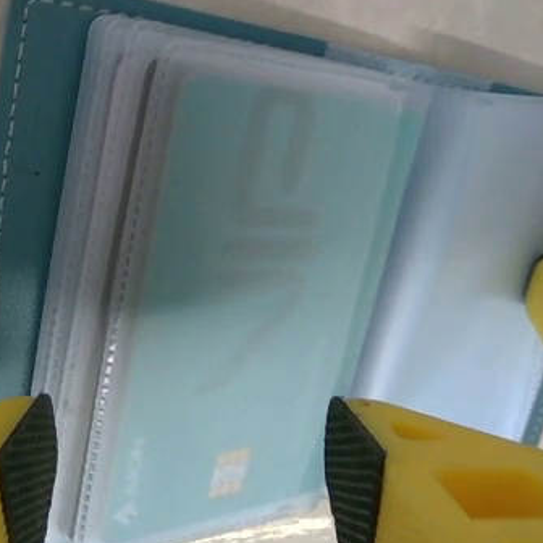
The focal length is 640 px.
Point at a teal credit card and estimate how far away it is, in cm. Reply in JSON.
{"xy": [244, 319], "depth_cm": 11.8}
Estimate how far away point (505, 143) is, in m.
0.14
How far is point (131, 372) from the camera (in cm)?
11.2
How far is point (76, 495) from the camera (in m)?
0.12
